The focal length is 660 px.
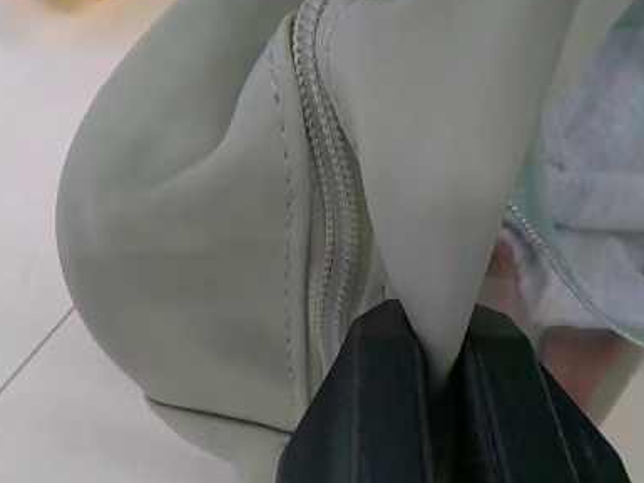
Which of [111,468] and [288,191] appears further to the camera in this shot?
[111,468]

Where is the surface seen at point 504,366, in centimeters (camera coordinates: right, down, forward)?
(1.9, 1.3, 6.9)

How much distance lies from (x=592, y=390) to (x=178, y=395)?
5.13 inches

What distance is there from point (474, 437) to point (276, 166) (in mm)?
56

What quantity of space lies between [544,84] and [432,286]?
0.029 meters

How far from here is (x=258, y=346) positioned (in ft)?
0.405

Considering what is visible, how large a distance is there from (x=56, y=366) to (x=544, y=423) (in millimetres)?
239

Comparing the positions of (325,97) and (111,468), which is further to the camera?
(111,468)

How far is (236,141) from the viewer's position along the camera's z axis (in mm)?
110

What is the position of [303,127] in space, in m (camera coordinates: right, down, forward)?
(-0.003, -0.017, 0.102)

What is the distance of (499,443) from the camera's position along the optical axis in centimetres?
6.2

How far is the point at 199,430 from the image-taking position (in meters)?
0.145

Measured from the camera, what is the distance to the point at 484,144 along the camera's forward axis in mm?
78

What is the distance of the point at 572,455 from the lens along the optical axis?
0.062 m

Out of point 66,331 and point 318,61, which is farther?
point 66,331

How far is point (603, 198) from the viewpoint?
0.669 feet

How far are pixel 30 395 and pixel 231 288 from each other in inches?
7.01

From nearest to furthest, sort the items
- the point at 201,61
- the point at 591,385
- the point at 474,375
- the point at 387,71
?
the point at 474,375, the point at 387,71, the point at 201,61, the point at 591,385

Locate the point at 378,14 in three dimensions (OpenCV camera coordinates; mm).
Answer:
(8, -32, 95)

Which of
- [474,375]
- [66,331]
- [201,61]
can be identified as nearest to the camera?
[474,375]

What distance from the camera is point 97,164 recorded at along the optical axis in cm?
12.4

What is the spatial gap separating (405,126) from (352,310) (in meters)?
0.036

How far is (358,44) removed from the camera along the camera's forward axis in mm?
96
